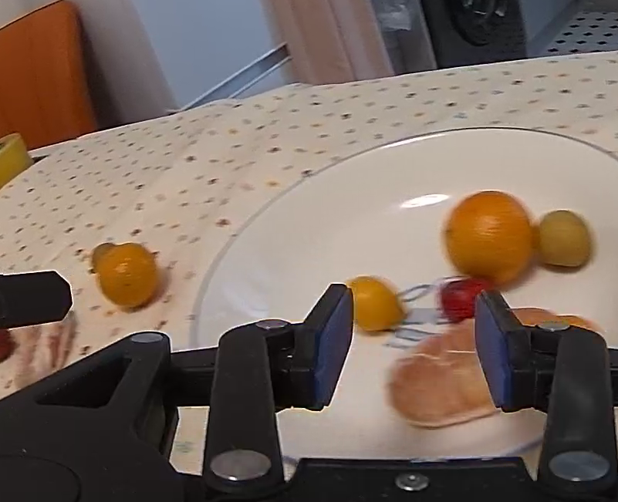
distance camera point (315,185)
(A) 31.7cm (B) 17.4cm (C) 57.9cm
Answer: (A) 31.7cm
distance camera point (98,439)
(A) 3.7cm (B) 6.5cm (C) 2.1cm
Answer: (B) 6.5cm
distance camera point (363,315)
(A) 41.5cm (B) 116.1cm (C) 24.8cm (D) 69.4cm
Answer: (C) 24.8cm
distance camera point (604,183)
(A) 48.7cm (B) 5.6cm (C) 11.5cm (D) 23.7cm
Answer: (D) 23.7cm
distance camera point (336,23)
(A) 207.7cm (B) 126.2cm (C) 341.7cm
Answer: (B) 126.2cm
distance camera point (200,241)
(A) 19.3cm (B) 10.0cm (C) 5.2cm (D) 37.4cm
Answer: (D) 37.4cm
